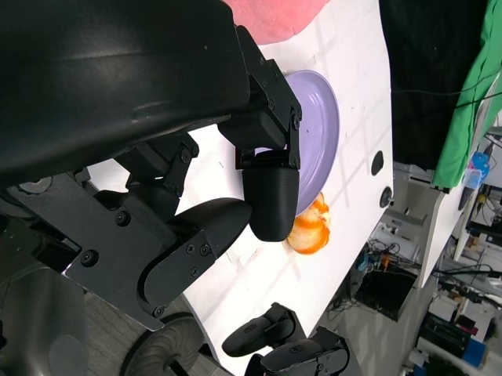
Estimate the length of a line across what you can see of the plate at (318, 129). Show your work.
Real size ~ 17.6 cm
Edges: (310, 70), (319, 192)
Size in pixels = sqrt((319 - 310)**2 + (192 - 70)**2) = 122 px
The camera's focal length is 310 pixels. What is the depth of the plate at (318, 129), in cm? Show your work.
Distance = focal length * real size / size in pixels = 310 * 17.6 / 122 = 44.7 cm
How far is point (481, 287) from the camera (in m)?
2.107
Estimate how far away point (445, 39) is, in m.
0.747
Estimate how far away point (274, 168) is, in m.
0.131
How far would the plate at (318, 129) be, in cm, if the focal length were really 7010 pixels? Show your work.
Distance = focal length * real size / size in pixels = 7010 * 17.6 / 122 = 1011.3 cm
